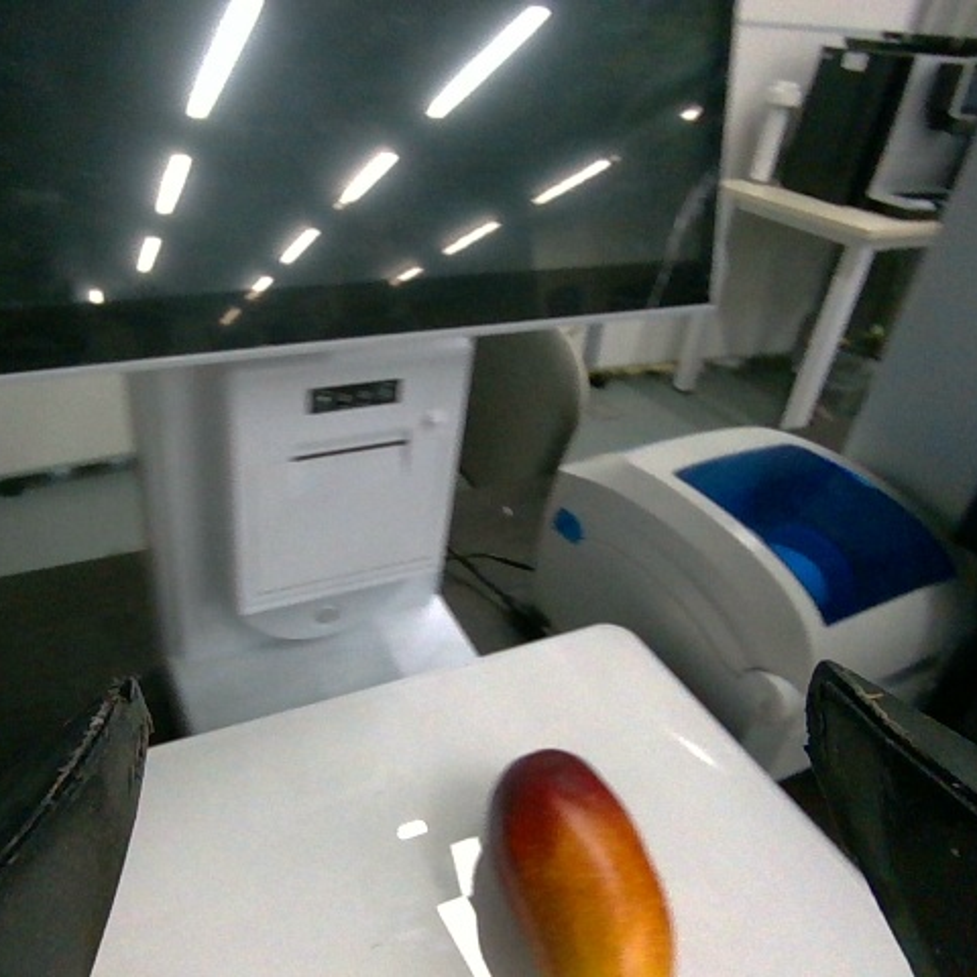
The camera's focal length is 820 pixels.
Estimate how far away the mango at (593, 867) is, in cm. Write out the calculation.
Real span ≈ 6.0 cm
Edges: (507, 904), (644, 846)
Span in the image = √((644 − 507)² + (904 − 846)²) = 149 px
Depth = focal length × real span / span in the image = 820 × 6.0 / 149 = 33.0 cm
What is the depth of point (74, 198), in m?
0.29
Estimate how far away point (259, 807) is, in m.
0.39
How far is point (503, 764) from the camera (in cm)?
42.2
